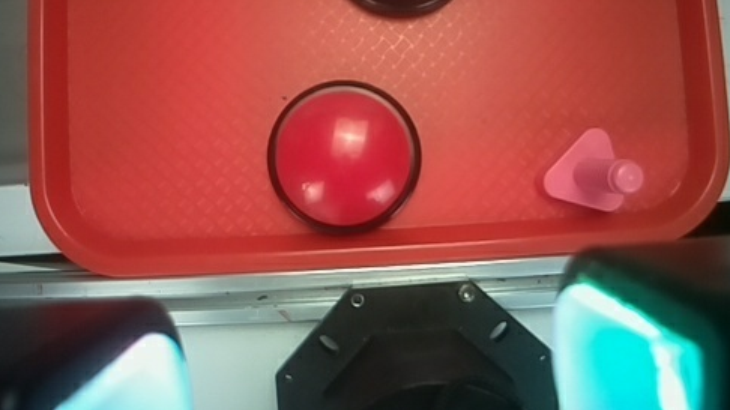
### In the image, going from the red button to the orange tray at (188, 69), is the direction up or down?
up

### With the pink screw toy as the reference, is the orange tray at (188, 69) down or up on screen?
up

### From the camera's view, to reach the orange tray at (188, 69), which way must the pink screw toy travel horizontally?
left

